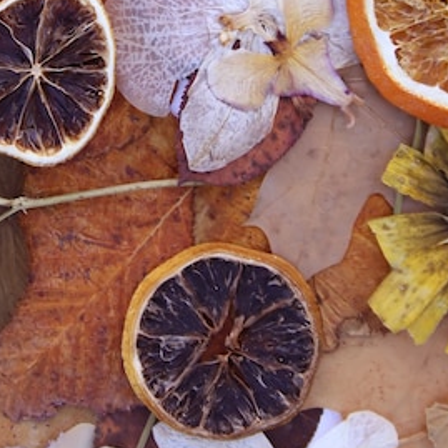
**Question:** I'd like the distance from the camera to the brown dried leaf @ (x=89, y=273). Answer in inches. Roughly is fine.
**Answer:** 14

